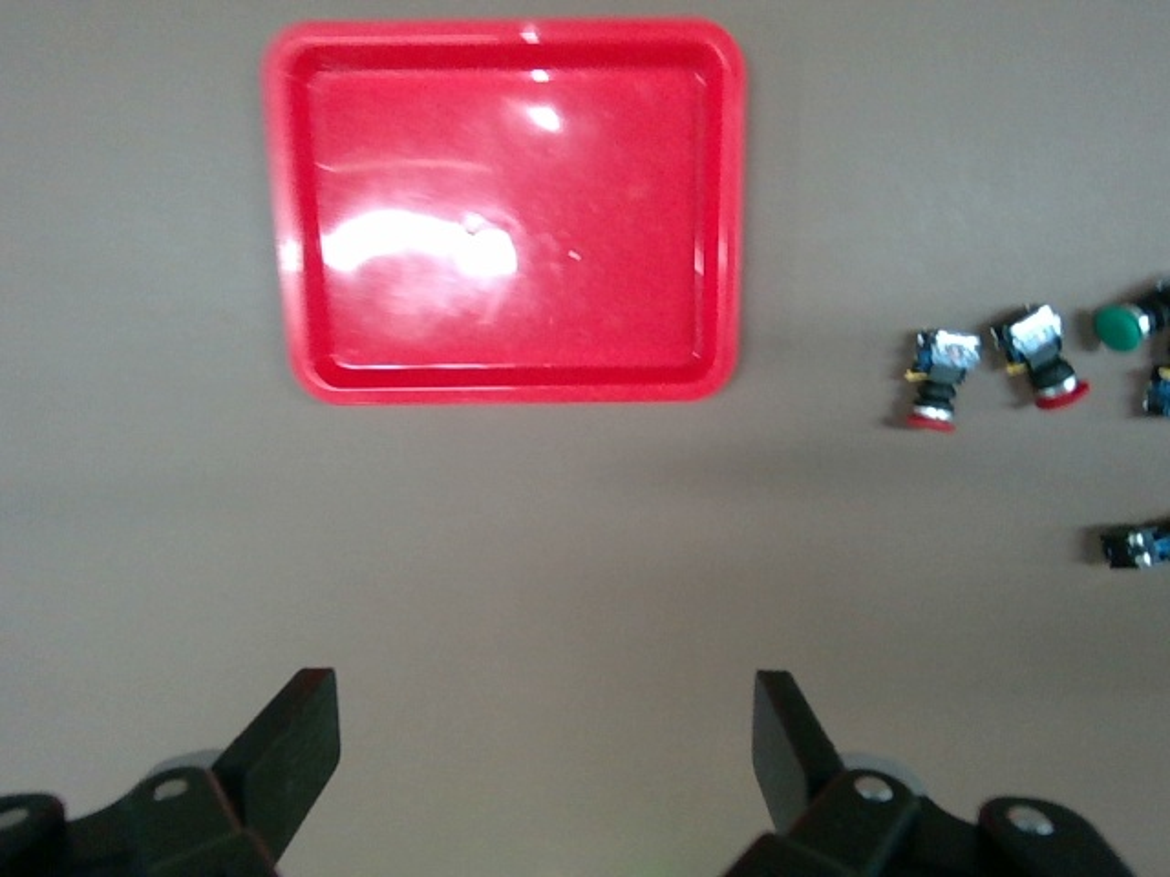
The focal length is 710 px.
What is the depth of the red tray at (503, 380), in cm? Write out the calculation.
Physical span ≈ 33.6 cm
Opposite edges: (274, 214), (740, 209)
Span in pixels = sqrt((740 - 274)^2 + (214 - 209)^2) = 466 px
Depth = focal length * physical span / span in pixels = 710 * 33.6 / 466 = 51.2 cm
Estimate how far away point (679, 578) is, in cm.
59.4
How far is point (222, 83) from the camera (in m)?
0.511
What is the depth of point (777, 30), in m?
0.509
